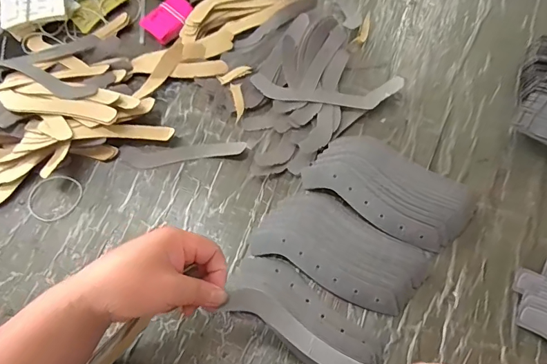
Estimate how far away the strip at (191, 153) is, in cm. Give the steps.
Edges: (118, 157), (242, 152)
True span ≈ 14.9 cm
Span in the image = √((242 − 118)² + (157 − 152)²) = 124 px
Focal length ≈ 410 px
Depth = focal length × true span / span in the image = 410 × 14.9 / 124 = 49.3 cm
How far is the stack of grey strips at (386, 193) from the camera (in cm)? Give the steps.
Edges: (319, 154), (463, 229)
True span ≈ 17.8 cm
Span in the image = √((463 − 319)² + (229 − 154)²) = 162 px
Depth = focal length × true span / span in the image = 410 × 17.8 / 162 = 45.0 cm
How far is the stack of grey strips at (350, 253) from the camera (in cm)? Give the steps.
Edges: (267, 214), (417, 288)
True span ≈ 17.7 cm
Span in the image = √((417 − 267)² + (288 − 214)²) = 167 px
Depth = focal length × true span / span in the image = 410 × 17.7 / 167 = 43.5 cm
